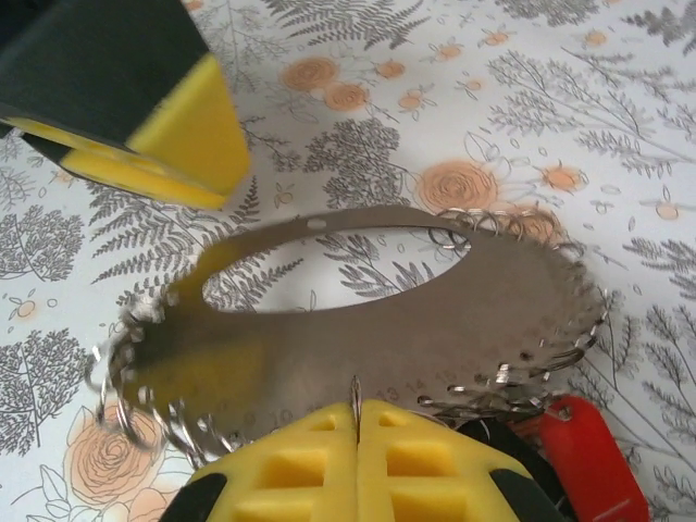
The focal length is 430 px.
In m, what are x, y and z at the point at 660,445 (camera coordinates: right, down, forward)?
(0.108, 0.064, 0.146)

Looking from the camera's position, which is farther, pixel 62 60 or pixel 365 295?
pixel 365 295

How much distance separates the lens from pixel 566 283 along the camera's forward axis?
162mm

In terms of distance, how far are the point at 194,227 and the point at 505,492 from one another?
21.0cm

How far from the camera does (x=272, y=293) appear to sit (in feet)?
0.661

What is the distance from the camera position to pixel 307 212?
227 mm

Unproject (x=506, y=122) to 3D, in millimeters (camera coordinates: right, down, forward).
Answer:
(90, -81, 246)

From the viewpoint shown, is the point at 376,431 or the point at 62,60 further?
the point at 62,60

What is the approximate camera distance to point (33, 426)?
17.9 cm

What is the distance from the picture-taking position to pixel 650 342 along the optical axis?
16.6 cm

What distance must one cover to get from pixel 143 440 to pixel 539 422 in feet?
0.490

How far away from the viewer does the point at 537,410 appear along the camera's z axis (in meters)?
0.133

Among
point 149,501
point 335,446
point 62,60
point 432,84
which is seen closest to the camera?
point 335,446

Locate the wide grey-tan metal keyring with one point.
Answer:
(435,305)

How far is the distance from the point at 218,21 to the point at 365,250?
28.0 centimetres

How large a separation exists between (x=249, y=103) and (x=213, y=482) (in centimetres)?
27.1

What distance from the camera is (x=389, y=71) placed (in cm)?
28.8

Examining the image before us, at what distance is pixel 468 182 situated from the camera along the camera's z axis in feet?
0.735
